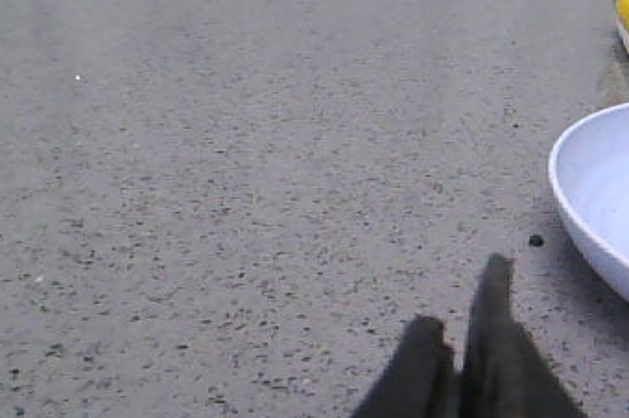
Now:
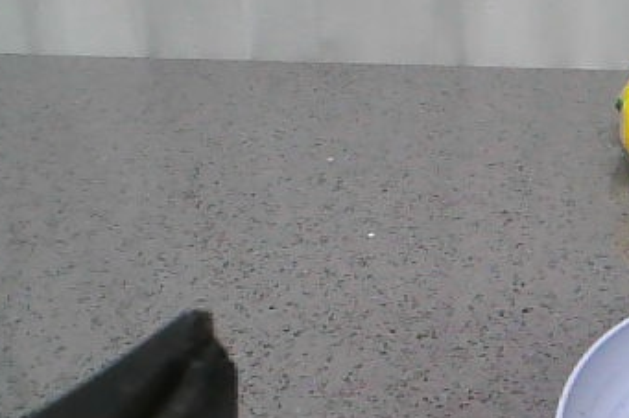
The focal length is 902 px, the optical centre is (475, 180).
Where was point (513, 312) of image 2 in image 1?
[504, 126]
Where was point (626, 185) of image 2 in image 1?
[617, 60]
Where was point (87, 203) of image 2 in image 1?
[73, 26]
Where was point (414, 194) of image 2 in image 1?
[406, 50]
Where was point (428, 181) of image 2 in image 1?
[421, 44]
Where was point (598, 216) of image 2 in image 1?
[590, 77]
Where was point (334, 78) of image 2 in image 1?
out of view
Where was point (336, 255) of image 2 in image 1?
[326, 79]
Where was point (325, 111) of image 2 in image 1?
out of view
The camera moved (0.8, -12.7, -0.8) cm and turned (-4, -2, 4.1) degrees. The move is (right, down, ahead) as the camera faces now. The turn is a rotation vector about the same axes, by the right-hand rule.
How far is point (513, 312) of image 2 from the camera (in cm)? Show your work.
Match in image 1: (504, 126)
Lens distortion: small
With the camera's turn undone = (504, 126) rotated by (4, 2, -4.1) degrees = (530, 59)
Disparity in y = 59 - 312 = -253 px
Pixels from centre = 59 - 180 = -121 px
Depth = (focal length * move down - pixels from centre * move ahead) / disparity = (902 * (-12.7) - (-121) * (-0.8)) / (-253) = (-11455.4 - 96.8) / (-253) = -11552.2 / (-253) = 45.7 cm
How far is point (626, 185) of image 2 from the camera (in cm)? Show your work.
Match in image 1: (617, 60)
Lens distortion: small
With the camera's turn undone = (617, 60) rotated by (4, 2, -4.1) degrees = (640, -17)
Disparity in y = -17 - 185 = -202 px
Pixels from centre = -17 - 180 = -197 px
Depth = (focal length * move down - pixels from centre * move ahead) / disparity = (902 * (-12.7) - (-197) * (-0.8)) / (-202) = (-11455.4 - 157.6) / (-202) = -11613 / (-202) = 57.5 cm
